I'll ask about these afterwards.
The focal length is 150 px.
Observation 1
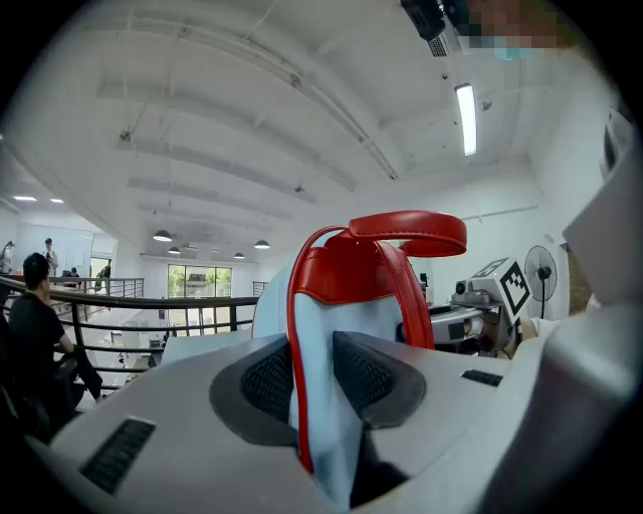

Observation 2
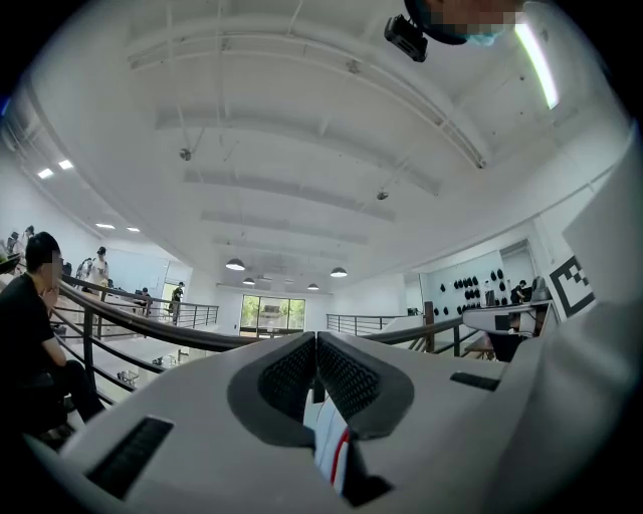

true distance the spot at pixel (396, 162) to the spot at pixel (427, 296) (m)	4.90
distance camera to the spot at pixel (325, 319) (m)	8.91
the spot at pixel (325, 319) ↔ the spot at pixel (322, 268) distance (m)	3.39
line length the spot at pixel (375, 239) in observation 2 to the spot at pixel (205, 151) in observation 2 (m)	5.87
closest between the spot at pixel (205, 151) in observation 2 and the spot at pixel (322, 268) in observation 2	spot at pixel (205, 151) in observation 2
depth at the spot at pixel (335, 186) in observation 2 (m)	3.60
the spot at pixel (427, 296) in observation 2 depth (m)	5.01
